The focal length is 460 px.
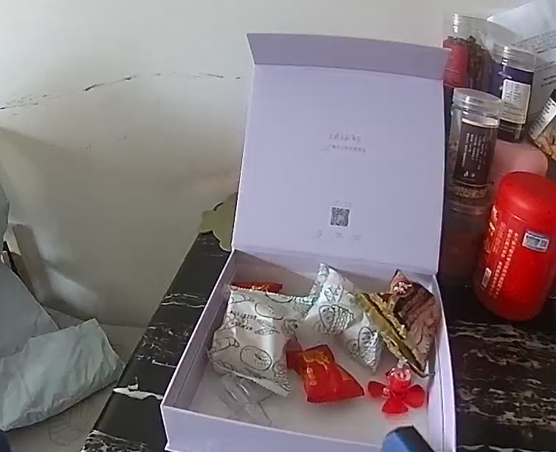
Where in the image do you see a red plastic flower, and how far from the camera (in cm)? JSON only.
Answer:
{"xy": [396, 392], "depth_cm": 37.8}

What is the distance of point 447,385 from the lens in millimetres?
342

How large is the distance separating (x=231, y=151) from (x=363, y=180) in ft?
0.909

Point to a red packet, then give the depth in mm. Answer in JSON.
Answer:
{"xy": [323, 374], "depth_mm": 379}

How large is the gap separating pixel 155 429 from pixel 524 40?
2.111 feet

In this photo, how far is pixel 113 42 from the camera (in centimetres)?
63.5

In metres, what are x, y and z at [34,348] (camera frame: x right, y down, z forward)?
(-0.419, 0.207, 0.682)

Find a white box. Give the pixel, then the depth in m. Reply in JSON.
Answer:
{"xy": [211, 436], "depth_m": 0.310}

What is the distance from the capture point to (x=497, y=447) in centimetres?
34.1

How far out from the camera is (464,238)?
20.24 inches

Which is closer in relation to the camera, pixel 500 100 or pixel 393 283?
pixel 393 283

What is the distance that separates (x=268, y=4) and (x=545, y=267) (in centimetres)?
48.0

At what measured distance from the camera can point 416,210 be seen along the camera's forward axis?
0.475m

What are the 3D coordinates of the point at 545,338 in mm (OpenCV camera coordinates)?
(326, 118, 464)

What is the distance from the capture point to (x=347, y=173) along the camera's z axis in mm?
490

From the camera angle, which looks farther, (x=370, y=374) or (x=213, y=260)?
(x=213, y=260)

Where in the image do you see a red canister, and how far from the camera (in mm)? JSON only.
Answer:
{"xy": [525, 244], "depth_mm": 441}

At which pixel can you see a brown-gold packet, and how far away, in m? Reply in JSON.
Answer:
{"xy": [407, 314], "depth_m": 0.395}

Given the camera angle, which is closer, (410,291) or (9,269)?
(410,291)

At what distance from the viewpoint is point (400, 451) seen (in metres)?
0.098

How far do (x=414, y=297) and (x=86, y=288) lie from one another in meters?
0.726

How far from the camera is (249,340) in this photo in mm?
387
